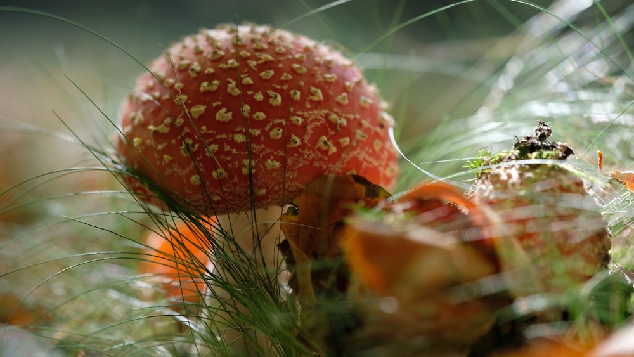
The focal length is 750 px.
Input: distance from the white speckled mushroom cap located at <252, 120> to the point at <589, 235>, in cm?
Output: 10.4 cm
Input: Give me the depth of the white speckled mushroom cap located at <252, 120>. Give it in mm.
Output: 235 mm
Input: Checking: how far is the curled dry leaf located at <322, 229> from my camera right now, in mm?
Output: 219 mm
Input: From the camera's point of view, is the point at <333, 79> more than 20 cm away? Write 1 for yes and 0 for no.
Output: 1
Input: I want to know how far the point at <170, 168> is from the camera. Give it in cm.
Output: 23.8 cm
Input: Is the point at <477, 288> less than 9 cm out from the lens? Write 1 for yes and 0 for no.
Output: 0
